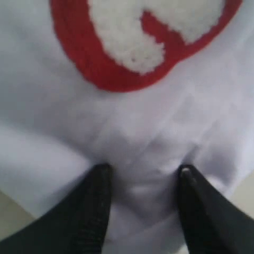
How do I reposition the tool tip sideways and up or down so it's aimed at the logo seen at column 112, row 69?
left: 1.2 cm; up: 5.6 cm
